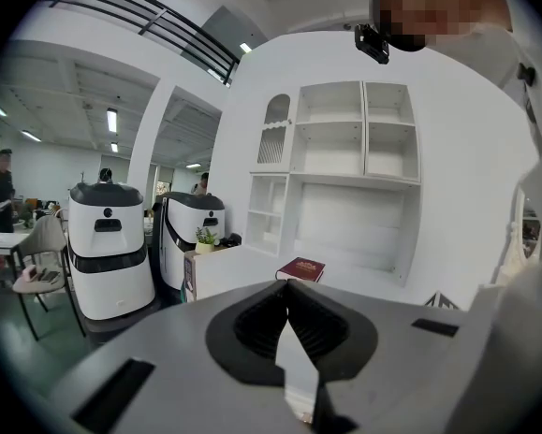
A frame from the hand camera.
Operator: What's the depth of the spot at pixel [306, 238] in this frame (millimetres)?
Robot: ~1050mm
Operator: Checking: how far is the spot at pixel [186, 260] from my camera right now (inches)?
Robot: ~34.1in
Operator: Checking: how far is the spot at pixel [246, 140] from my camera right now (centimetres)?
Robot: ~143.0cm
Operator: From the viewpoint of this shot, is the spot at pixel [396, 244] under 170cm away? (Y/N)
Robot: Y
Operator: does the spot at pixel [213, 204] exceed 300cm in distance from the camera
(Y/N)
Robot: N
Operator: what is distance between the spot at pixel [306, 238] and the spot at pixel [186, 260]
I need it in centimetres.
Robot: ~86.2cm
